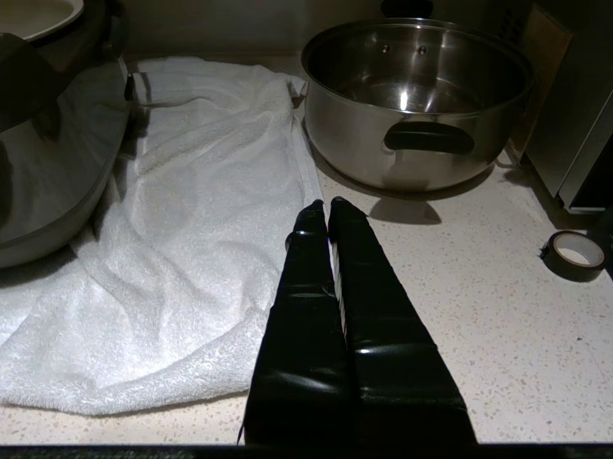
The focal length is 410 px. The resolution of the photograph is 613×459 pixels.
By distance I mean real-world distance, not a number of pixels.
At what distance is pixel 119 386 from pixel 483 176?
418 millimetres

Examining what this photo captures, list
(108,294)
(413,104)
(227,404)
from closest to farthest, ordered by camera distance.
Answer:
(227,404), (108,294), (413,104)

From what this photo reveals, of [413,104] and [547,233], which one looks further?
[413,104]

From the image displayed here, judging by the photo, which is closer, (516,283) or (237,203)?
(516,283)

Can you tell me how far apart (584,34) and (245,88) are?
40.2cm

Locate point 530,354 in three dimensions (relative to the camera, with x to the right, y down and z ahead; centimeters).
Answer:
(17.6, 9.9, 32.4)

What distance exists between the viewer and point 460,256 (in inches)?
15.38

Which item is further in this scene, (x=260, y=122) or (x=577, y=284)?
(x=260, y=122)

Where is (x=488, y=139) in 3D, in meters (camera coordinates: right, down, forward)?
(0.174, -0.086, 0.396)

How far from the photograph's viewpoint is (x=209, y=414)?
289 millimetres

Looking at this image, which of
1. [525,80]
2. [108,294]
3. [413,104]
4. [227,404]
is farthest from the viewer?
[413,104]

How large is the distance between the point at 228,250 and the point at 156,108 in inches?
11.48

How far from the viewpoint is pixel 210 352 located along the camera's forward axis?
307 mm

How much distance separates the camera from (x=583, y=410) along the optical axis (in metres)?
0.295

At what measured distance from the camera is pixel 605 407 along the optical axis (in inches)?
11.73

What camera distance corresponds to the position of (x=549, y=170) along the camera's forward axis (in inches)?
16.33

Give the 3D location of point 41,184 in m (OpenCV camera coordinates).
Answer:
(-0.205, -0.035, 0.314)

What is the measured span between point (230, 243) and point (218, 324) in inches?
3.56

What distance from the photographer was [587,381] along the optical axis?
31.0cm

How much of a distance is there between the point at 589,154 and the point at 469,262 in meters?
0.136

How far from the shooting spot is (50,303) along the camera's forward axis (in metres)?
0.346

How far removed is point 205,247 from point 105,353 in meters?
0.127

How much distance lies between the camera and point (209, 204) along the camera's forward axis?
1.447 feet
